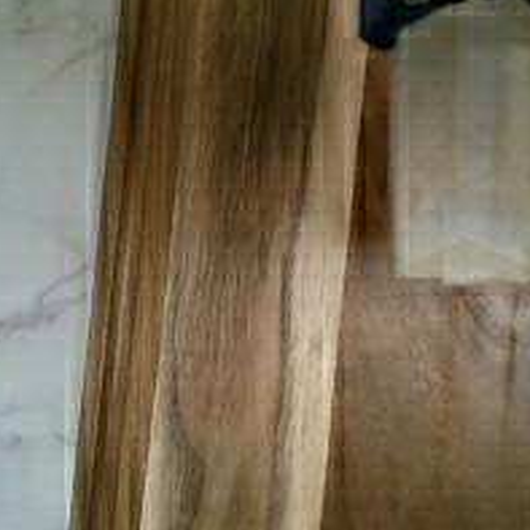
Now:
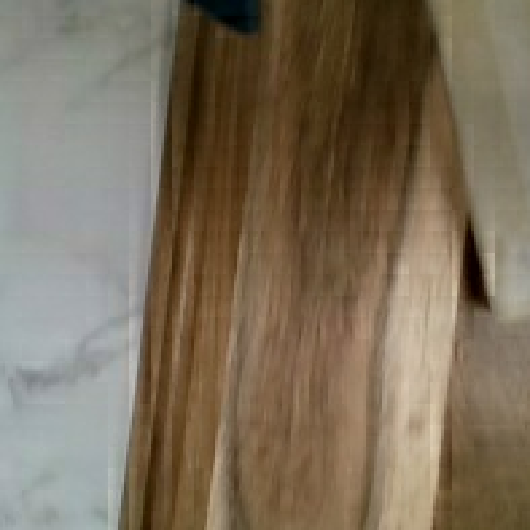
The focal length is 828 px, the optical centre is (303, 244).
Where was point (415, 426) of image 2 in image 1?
[316, 348]
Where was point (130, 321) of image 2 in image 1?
[82, 276]
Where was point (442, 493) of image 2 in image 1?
[337, 399]
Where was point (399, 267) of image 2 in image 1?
[301, 225]
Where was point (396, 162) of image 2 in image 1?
[298, 140]
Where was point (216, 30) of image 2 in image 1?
[151, 35]
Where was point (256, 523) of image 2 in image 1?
[190, 431]
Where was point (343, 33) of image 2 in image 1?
[254, 38]
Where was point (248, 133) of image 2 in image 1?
[179, 117]
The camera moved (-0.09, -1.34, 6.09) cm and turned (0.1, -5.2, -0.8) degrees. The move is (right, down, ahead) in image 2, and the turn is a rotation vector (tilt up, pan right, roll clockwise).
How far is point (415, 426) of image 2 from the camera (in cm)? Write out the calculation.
Match in image 1: (316, 348)
Lens distortion: small
Corrected for the turn = (316, 348) rotated by (-0.1, 5.2, 0.8) degrees = (390, 351)
Shift in y = 351 − 426 = -75 px
Pixels from centre = 351 − 244 = 107 px
Depth = (focal length × move down − pixels from centre × move ahead) ÷ shift = (828 × (-1.34) − 107 × 6.09) ÷ (-75) = (-1109.52 − 651.63) ÷ (-75) = -1761.15 ÷ (-75) = 23.5 cm
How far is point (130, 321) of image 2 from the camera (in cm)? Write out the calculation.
Match in image 1: (82, 276)
Lens distortion: small
Corrected for the turn = (82, 276) rotated by (-0.1, 5.2, 0.8) degrees = (160, 274)
Shift in y = 274 − 321 = -47 px
Pixels from centre = 274 − 244 = 30 px
Depth = (focal length × move down − pixels from centre × move ahead) ÷ shift = (828 × (-1.34) − 30 × 6.09) ÷ (-47) = (-1109.52 − 182.7) ÷ (-47) = -1292.22 ÷ (-47) = 27.5 cm
